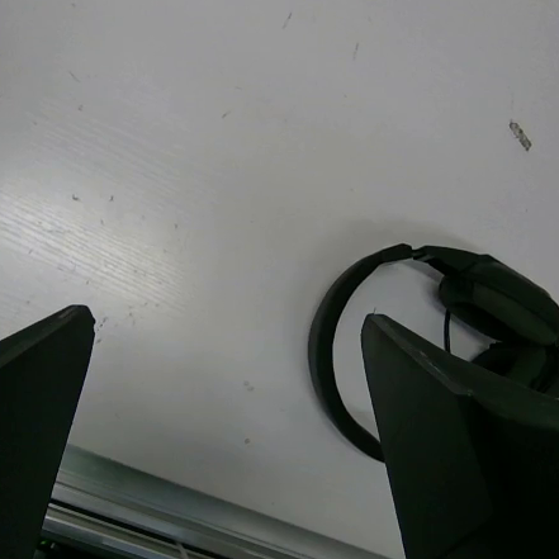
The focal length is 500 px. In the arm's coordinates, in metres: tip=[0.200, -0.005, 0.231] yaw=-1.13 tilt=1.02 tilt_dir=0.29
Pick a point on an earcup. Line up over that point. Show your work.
Earcup: pixel (539, 368)
Going straight down, the gripper lands at: (164, 322)
Gap right in the picture ≈ 0.262 m
Gap up in the picture ≈ -0.030 m
Picture right, in the arm's axes = (cos(yaw), sin(yaw)) = (cos(-1.13), sin(-1.13)) = (0.427, -0.904)
Picture up, in the arm's axes = (-sin(yaw), cos(yaw)) = (0.904, 0.427)
Move = gap right × picture right + gap up × picture up = 0.262 × (0.427, -0.904) + (-0.030) × (0.904, 0.427) = (0.085, -0.250) m
Goal = tip + move = (0.200, -0.005) + (0.085, -0.250) = (0.285, -0.255) m
Length of the move = √(0.085² + (-0.250)²) = 0.264 m
Already lined up (within 0.02 m)? 0.264 ≥ 0.02, so no
